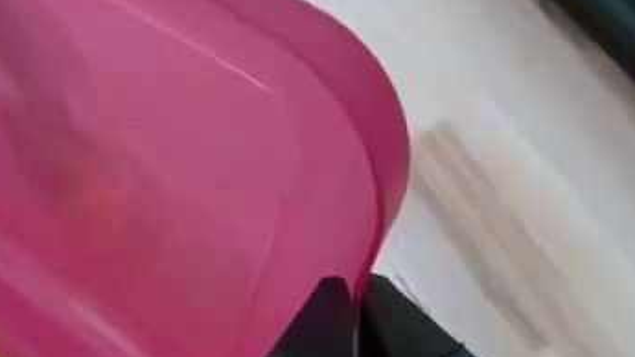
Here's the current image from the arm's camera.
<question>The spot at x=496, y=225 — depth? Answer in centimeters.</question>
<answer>approx. 22 centimeters</answer>
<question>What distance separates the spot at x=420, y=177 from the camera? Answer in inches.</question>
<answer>approx. 9 inches</answer>
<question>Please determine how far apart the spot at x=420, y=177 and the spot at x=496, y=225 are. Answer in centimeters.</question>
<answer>approx. 3 centimeters</answer>
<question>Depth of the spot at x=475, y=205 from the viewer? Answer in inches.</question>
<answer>approx. 9 inches</answer>
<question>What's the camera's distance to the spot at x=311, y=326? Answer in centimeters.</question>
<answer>approx. 8 centimeters</answer>
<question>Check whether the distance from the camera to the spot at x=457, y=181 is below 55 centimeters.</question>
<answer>yes</answer>
